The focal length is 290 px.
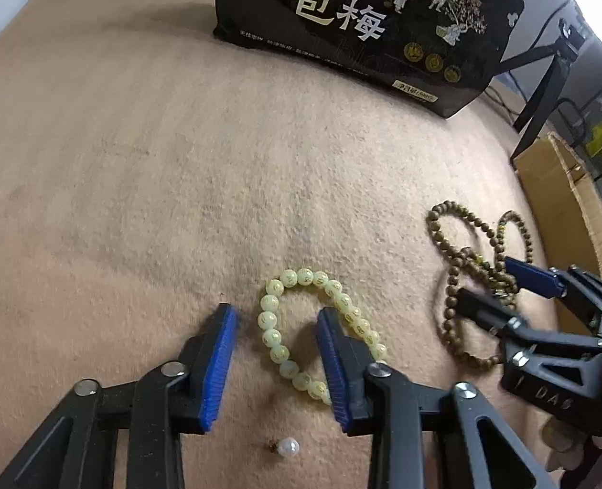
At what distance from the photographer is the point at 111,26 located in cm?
15.9

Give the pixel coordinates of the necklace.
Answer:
[453,272]

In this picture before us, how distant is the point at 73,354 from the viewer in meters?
0.087

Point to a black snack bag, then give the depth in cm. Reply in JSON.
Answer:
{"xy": [369, 20], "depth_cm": 17.1}

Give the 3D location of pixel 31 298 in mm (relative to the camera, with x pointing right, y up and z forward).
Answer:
(-116, -25, 86)

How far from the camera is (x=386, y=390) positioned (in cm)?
7.0

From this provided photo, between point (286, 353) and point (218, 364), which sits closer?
point (218, 364)

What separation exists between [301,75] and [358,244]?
13.5 cm

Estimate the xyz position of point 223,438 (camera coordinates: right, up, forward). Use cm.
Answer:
(-2.9, -7.8, 9.7)

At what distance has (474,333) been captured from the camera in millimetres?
156

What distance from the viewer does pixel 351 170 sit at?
6.65 inches

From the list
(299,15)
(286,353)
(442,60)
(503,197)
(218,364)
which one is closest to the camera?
(218,364)

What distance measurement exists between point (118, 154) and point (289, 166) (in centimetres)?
9.2

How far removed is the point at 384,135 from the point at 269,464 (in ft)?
0.682

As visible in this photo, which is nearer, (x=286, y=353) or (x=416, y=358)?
(x=286, y=353)

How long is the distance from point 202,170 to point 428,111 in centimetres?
21.3

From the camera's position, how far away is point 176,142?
138 mm

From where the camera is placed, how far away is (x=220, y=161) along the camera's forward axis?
0.142 metres

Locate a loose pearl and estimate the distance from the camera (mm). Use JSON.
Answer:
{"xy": [289, 446], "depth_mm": 99}

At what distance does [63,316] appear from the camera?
0.090 meters

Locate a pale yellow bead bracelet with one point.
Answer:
(273,316)
